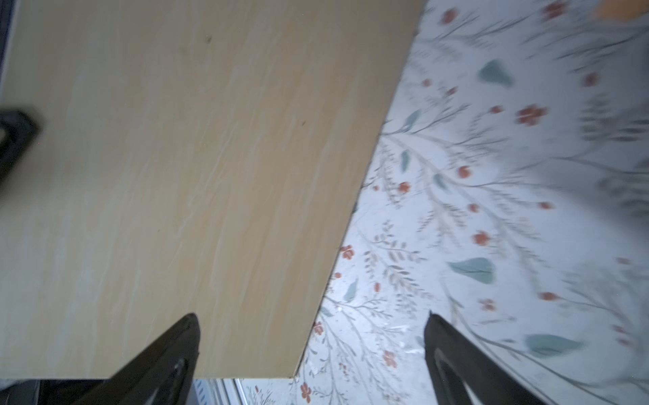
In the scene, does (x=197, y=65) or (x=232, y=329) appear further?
(x=232, y=329)

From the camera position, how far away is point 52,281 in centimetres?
16.6

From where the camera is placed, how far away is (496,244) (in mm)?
185

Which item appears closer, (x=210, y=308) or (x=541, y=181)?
(x=541, y=181)

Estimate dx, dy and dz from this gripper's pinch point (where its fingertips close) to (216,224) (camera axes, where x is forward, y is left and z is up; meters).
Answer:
(0.120, 0.093, 0.028)

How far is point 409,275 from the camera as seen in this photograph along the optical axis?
0.222 metres

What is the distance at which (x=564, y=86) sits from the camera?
6.76 inches

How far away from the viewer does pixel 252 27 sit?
0.620 feet

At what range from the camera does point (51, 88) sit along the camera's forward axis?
148 millimetres

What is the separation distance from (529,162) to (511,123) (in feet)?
0.112

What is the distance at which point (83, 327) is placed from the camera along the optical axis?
0.182 metres

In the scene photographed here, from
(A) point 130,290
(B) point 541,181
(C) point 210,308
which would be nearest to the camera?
(B) point 541,181

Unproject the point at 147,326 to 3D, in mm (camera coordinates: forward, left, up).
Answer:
(205, 150, -107)

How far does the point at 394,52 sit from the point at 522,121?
0.450 ft

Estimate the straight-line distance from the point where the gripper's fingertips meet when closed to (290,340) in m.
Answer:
0.213

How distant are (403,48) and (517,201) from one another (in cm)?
18.4

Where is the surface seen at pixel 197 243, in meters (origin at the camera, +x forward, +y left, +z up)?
(0.211, 0.108, -0.039)

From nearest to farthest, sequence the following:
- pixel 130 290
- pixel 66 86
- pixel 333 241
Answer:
pixel 66 86 < pixel 130 290 < pixel 333 241

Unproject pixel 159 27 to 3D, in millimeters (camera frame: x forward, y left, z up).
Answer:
(163, 111, 115)

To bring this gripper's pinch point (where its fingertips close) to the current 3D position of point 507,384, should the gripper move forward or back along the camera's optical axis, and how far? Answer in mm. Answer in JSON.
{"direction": "back", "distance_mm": 35}

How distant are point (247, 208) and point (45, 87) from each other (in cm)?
15.3

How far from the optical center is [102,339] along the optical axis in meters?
0.187

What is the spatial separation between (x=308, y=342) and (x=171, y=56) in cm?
30.6

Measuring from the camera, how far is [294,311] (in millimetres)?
270

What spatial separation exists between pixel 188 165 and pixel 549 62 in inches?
11.88

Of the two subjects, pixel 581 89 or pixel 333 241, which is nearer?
pixel 581 89

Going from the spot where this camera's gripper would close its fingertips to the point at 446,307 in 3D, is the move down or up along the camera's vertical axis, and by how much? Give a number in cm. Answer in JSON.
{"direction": "down", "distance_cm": 3.9}
